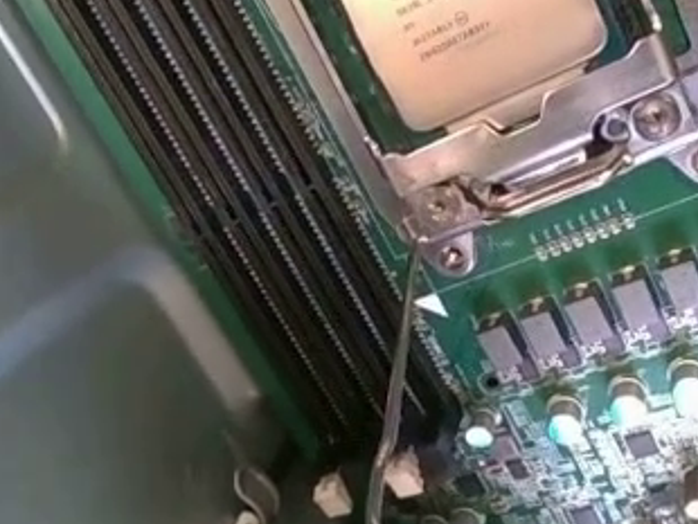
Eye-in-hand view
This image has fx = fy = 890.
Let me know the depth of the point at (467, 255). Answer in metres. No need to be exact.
0.19 metres
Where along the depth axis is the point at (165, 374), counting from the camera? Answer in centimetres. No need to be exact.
21 centimetres
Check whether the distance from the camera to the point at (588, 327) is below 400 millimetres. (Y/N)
Y
